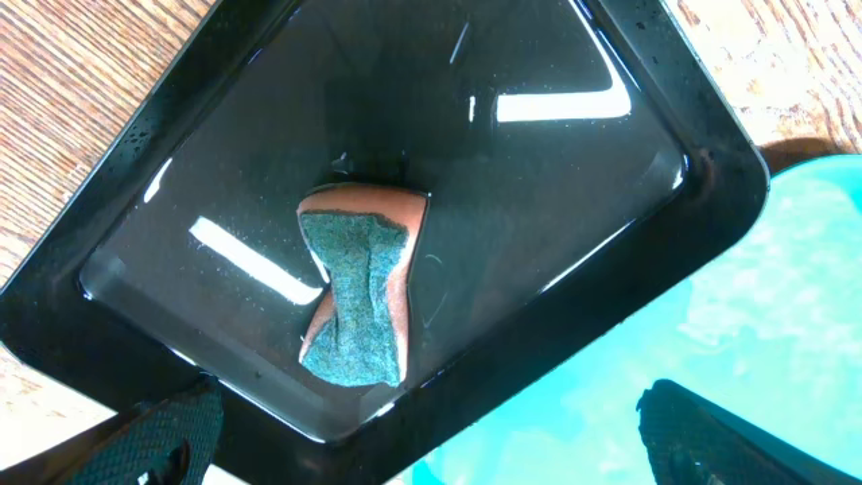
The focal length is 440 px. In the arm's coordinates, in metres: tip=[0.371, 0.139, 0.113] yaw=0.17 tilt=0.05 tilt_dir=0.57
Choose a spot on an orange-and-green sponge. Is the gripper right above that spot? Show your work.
Orange-and-green sponge: pixel (357, 284)
Where the gripper would land: (420, 227)
Offset right in the picture: about -0.026 m
Offset up in the picture: about -0.023 m
Picture right, in the arm's axes = (cos(yaw), sin(yaw)) = (cos(0.17), sin(0.17)) = (0.986, 0.169)
Picture up, in the arm's axes = (-sin(yaw), cos(yaw)) = (-0.169, 0.986)
Move = offset right * picture right + offset up * picture up = -0.026 * (0.986, 0.169) + (-0.023) * (-0.169, 0.986) = (-0.022, -0.027) m
Target = tip + move = (0.371, 0.139) + (-0.022, -0.027) = (0.349, 0.112) m
Length of the move = sqrt((-0.022)^2 + (-0.027)^2) = 0.035 m
Lined up (within 0.02 m)? 0.035 >= 0.02, so no
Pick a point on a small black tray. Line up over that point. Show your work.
Small black tray: pixel (271, 81)
Where the gripper would land: (420, 227)
Offset right in the picture: about -0.060 m
Offset up in the picture: about 0.055 m
Picture right, in the arm's axes = (cos(yaw), sin(yaw)) = (cos(0.17), sin(0.17)) = (0.986, 0.169)
Picture up, in the arm's axes = (-sin(yaw), cos(yaw)) = (-0.169, 0.986)
Move = offset right * picture right + offset up * picture up = -0.060 * (0.986, 0.169) + 0.055 * (-0.169, 0.986) = (-0.068, 0.044) m
Target = tip + move = (0.371, 0.139) + (-0.068, 0.044) = (0.303, 0.183) m
Length of the move = sqrt((-0.068)^2 + 0.044^2) = 0.081 m
Lined up before moving (within 0.02 m)? 0.081 >= 0.02, so no
